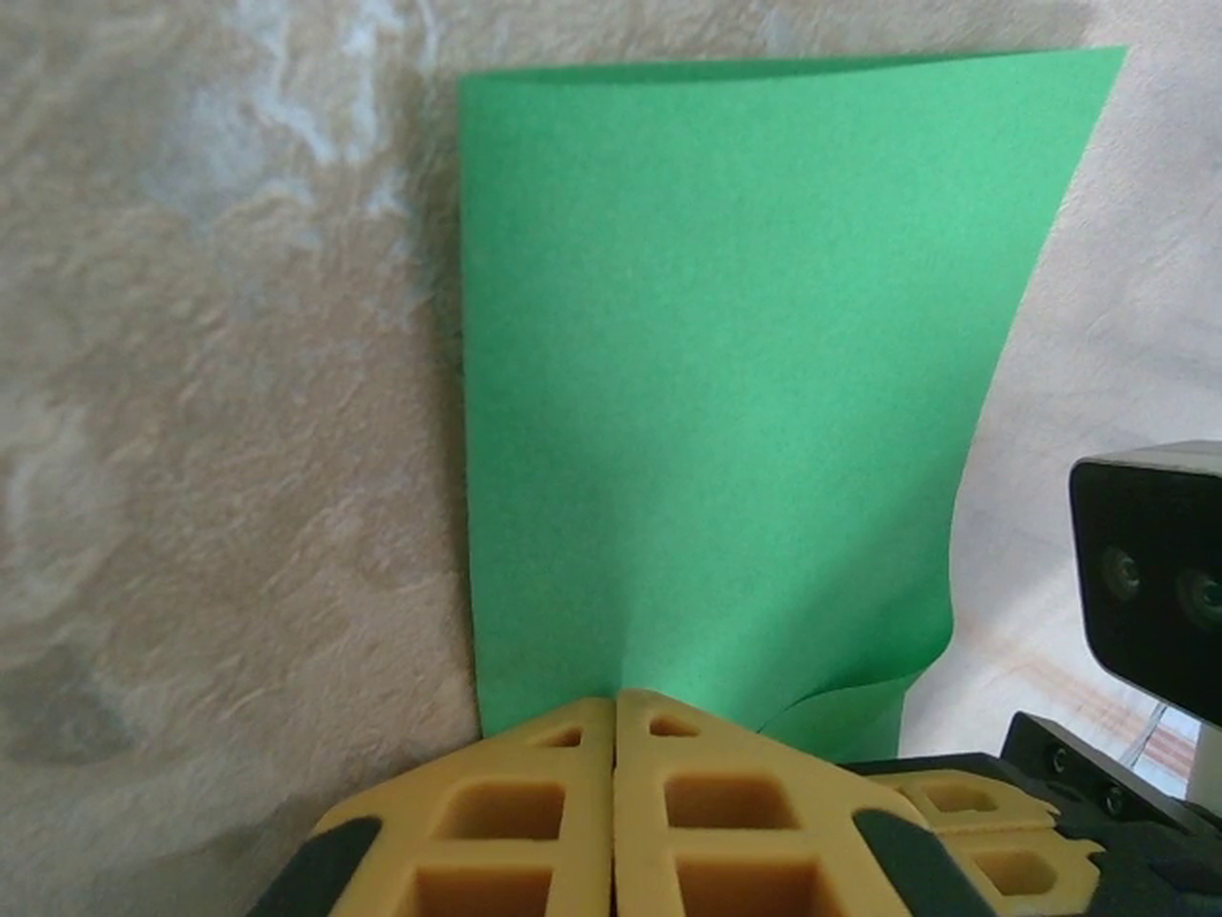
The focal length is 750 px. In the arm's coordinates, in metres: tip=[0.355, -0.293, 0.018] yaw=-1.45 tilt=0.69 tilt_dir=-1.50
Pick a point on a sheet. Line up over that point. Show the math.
Sheet: pixel (728, 383)
Spot straight below the gripper: (605, 721)
Offset right in the image ≈ 0.015 m
Offset up in the image ≈ 0.043 m
Image right, in the arm's axes = (cos(yaw), sin(yaw)) = (cos(-1.45), sin(-1.45)) = (0.121, -0.993)
Image up, in the arm's axes = (-sin(yaw), cos(yaw)) = (0.993, 0.121)
Move = offset right · image right + offset up · image up = 0.015 · (0.121, -0.993) + 0.043 · (0.993, 0.121) = (0.045, -0.010) m
Goal = tip + move = (0.355, -0.293) + (0.045, -0.010) = (0.400, -0.303) m
Distance to move = √(0.045² + (-0.010)²) = 0.046 m
Lined up already (within 0.02 m)? 0.046 ≥ 0.02, so no
